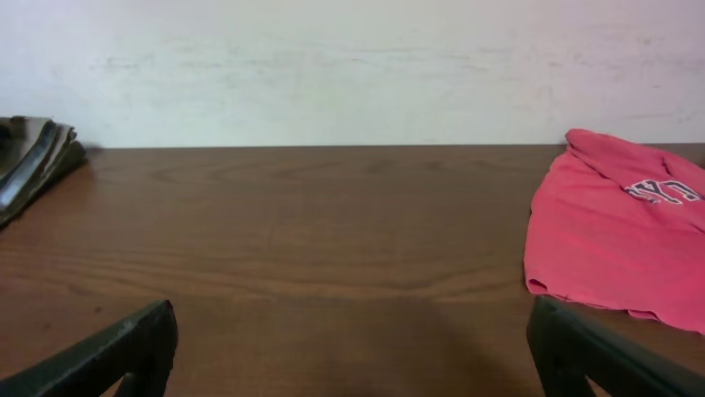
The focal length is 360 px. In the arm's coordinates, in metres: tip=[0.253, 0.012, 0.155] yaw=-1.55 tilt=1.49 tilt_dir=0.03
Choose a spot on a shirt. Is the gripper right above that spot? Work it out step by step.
Shirt: pixel (617, 243)
Going straight down, the gripper lands: below the picture
Error right in the picture ≈ 0.270 m
Error up in the picture ≈ 0.235 m
Picture right, in the arm's axes = (cos(yaw), sin(yaw)) = (cos(-1.55), sin(-1.55)) = (0.021, -1.000)
Picture up, in the arm's axes = (-sin(yaw), cos(yaw)) = (1.000, 0.021)
Move = error right × picture right + error up × picture up = 0.270 × (0.021, -1.000) + 0.235 × (1.000, 0.021) = (0.241, -0.265) m
New position = tip + move = (0.253, 0.012) + (0.241, -0.265) = (0.494, -0.253) m
Length of the move = √(0.241² + (-0.265)²) = 0.358 m
Lined up (within 0.02 m)? 0.358 ≥ 0.02, so no
